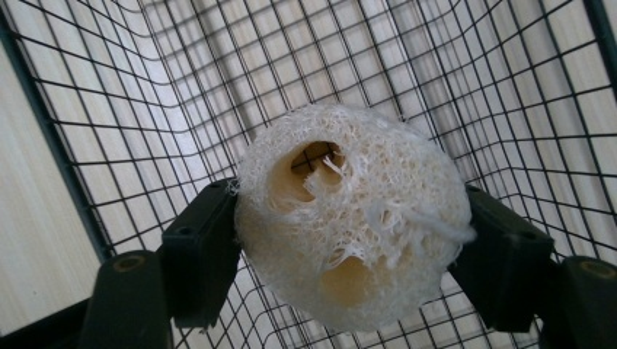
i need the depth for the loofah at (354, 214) Approximately 6.9 cm
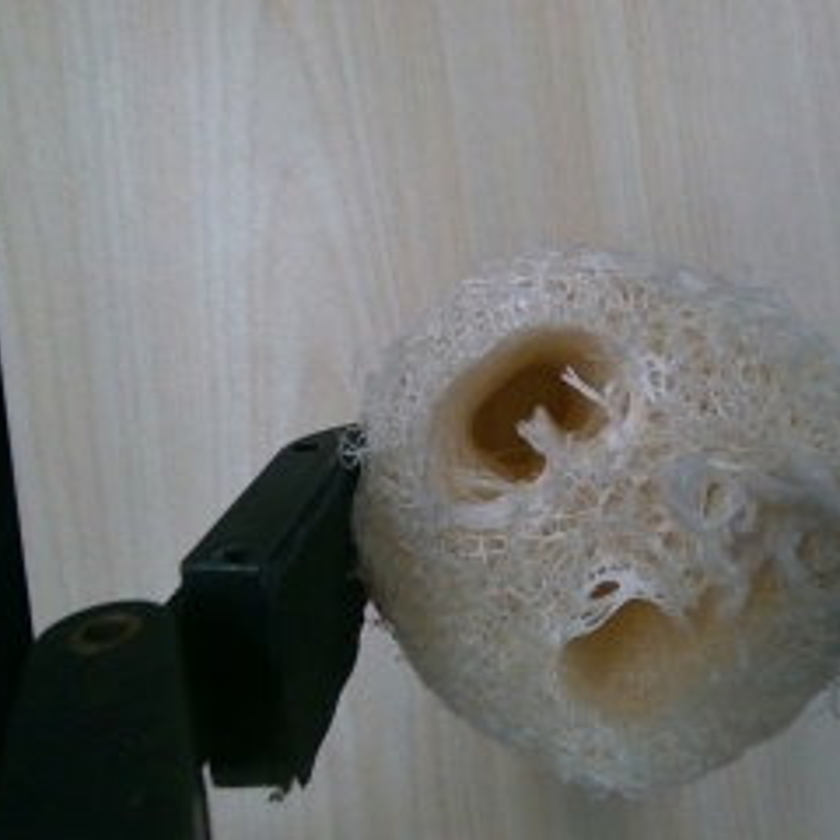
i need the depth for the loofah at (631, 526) Approximately 7.0 cm
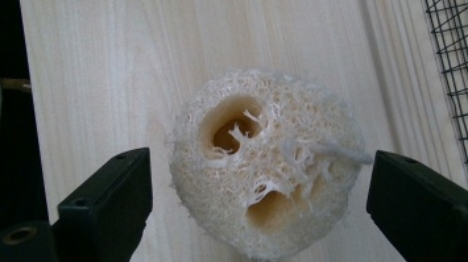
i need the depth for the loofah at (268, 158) Approximately 9.2 cm
